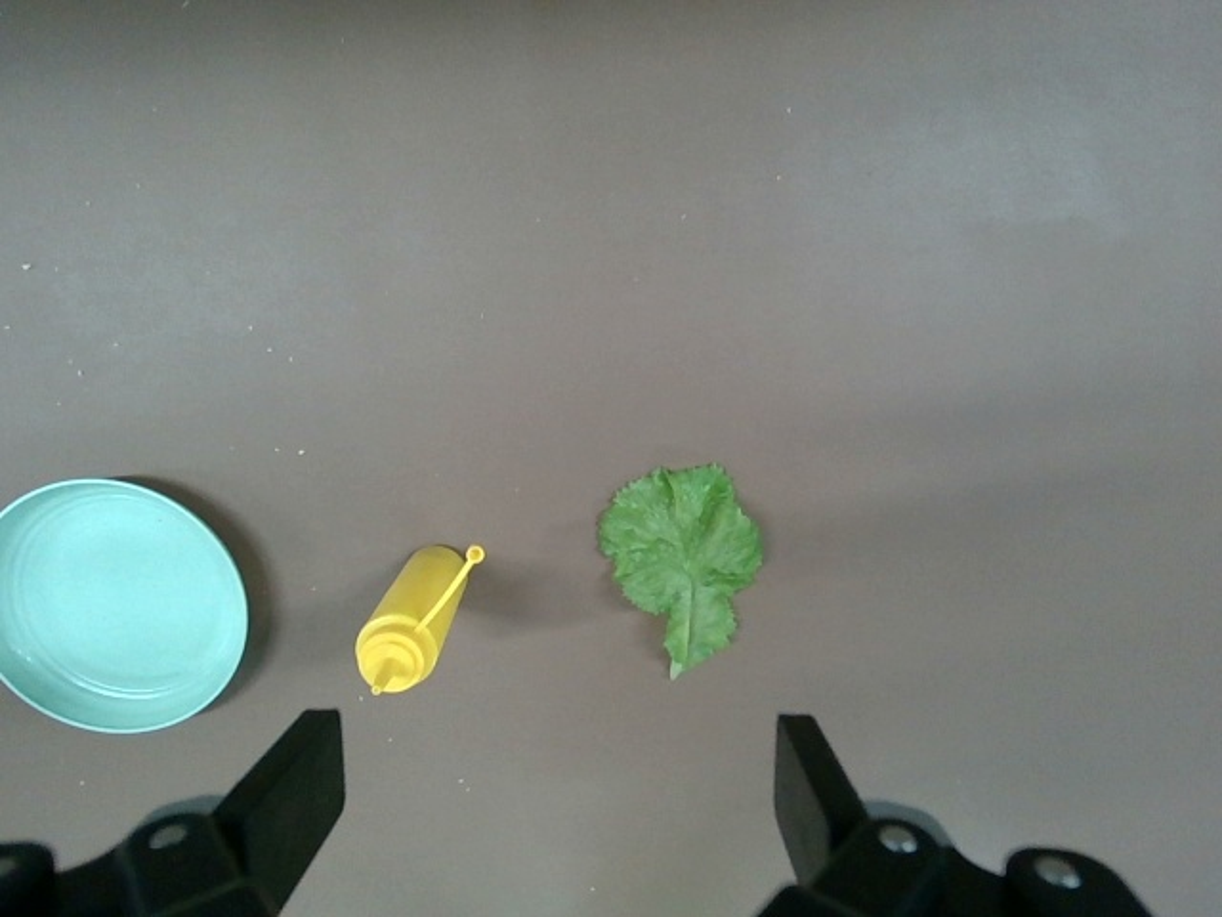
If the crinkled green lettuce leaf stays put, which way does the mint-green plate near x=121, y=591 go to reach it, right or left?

right

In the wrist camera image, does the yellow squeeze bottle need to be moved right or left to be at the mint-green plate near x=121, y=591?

left

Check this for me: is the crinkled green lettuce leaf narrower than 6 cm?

no

